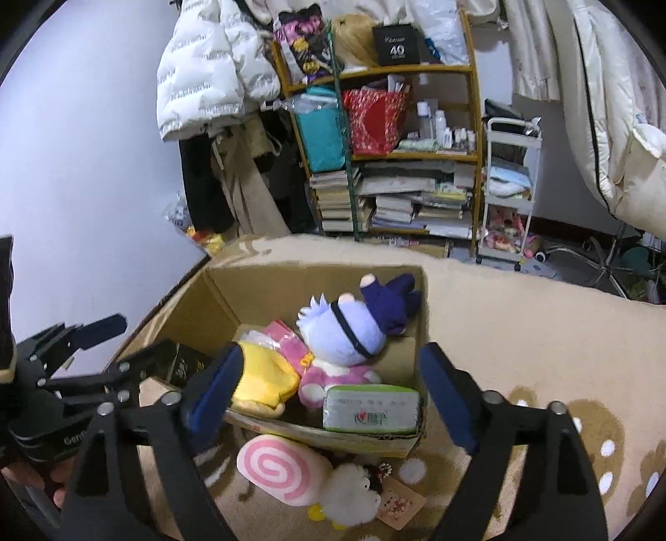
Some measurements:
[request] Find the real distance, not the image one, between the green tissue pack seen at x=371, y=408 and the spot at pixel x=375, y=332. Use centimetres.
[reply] Approximately 8.4 centimetres.
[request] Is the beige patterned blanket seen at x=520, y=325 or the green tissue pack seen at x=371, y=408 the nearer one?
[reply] The green tissue pack.
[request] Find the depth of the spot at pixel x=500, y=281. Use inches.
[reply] Approximately 12.7 inches.
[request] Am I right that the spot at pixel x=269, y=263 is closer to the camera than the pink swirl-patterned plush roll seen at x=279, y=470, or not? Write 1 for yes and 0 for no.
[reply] 0
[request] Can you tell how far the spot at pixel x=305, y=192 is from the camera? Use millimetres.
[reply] Approximately 1126 millimetres.
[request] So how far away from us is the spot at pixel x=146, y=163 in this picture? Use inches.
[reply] Approximately 34.0 inches.
